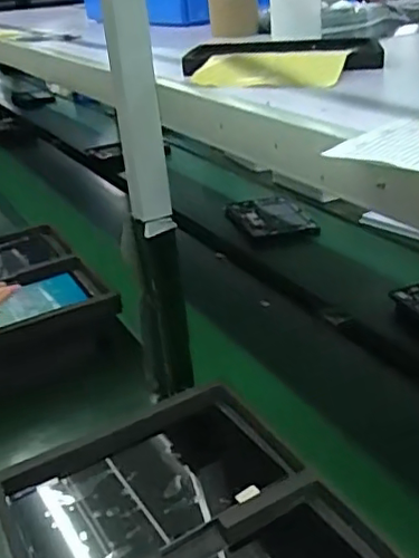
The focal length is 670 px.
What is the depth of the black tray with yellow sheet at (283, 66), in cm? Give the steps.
Edges: (182, 68), (384, 61)
Actual span ≈ 26.2 cm
Span in pixels = √((384 − 182)² + (68 − 61)²) = 202 px
Depth = focal length × actual span ÷ span in pixels = 670 × 26.2 ÷ 202 = 86.9 cm
